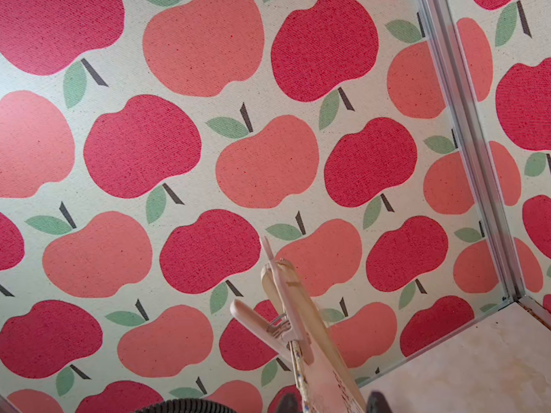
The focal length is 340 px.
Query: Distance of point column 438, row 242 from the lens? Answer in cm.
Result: 67.7 cm
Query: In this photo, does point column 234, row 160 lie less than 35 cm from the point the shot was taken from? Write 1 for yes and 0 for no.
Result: 0
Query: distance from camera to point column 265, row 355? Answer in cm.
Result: 73.7 cm
